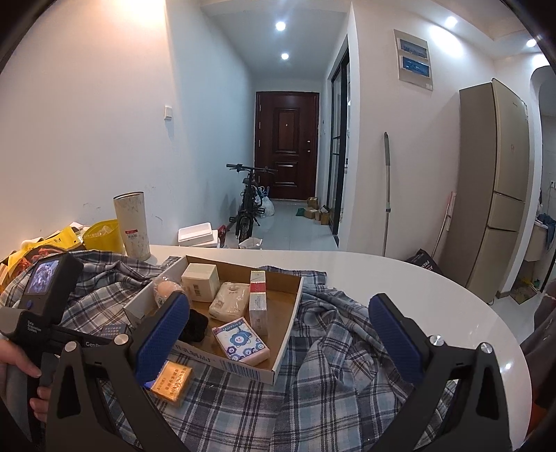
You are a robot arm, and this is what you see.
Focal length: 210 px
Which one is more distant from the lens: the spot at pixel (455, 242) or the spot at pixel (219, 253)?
The spot at pixel (455, 242).
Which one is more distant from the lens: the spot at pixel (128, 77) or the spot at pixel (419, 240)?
The spot at pixel (419, 240).
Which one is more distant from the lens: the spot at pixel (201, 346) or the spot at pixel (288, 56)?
The spot at pixel (288, 56).
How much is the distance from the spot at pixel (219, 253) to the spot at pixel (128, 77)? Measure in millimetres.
1033 mm.
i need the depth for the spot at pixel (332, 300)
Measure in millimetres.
326 mm.
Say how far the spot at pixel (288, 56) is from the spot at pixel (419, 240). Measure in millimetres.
2922 mm.
